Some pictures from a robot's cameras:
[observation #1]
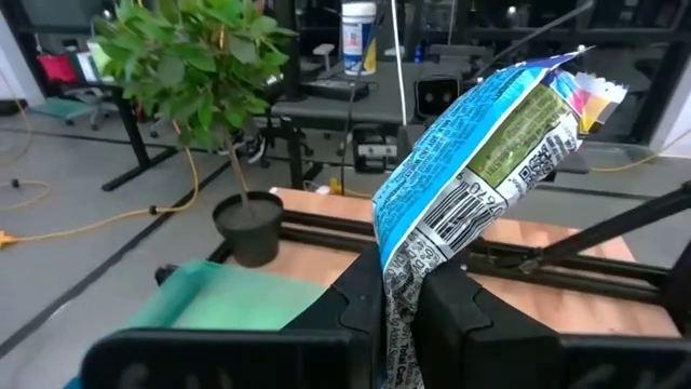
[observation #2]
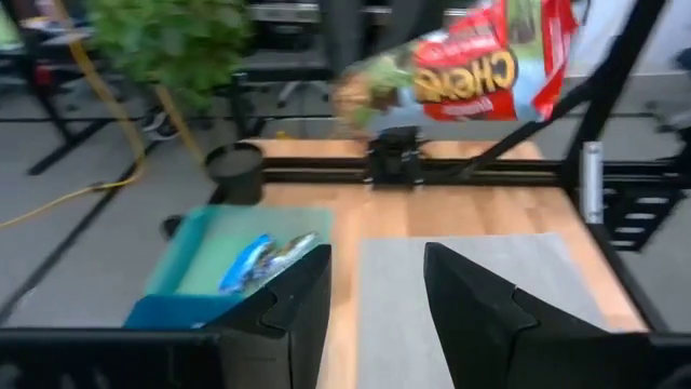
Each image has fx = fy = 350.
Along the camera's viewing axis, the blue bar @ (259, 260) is 0.6 meters out.
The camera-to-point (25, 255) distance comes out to 1.8 meters.
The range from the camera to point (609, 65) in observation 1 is 3.0 meters.
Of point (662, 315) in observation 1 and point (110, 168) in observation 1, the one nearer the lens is point (662, 315) in observation 1.
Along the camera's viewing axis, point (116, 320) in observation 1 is 1.6 meters out.
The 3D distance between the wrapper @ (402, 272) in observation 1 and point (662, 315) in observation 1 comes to 0.7 meters.
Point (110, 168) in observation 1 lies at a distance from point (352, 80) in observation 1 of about 2.8 meters.
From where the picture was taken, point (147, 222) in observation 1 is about 2.3 meters away.
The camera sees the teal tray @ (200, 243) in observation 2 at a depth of 0.6 meters.
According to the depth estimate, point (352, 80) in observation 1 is 1.1 meters from the camera.
